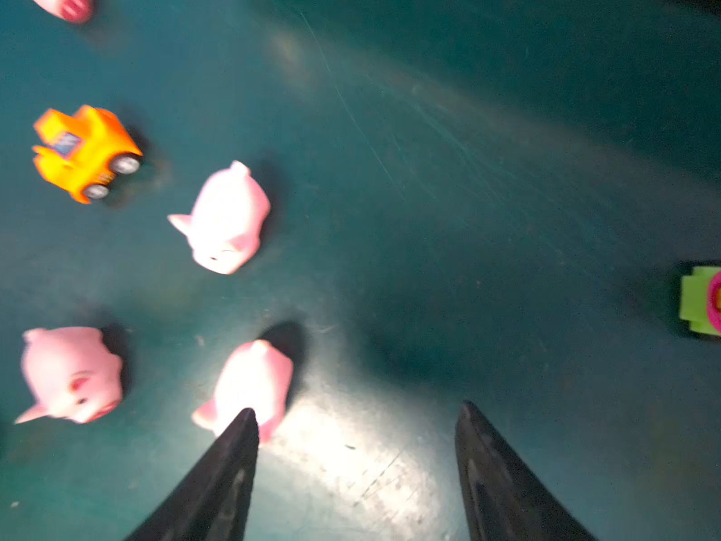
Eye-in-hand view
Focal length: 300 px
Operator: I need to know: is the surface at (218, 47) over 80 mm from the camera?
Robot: Yes
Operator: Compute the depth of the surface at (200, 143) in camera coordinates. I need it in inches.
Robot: 6.5 in
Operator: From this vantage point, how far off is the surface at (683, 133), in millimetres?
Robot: 139 mm
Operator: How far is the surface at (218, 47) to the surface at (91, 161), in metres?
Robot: 0.091 m
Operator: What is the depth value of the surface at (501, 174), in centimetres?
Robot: 14.8 cm
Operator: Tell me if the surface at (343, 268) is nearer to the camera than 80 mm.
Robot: No
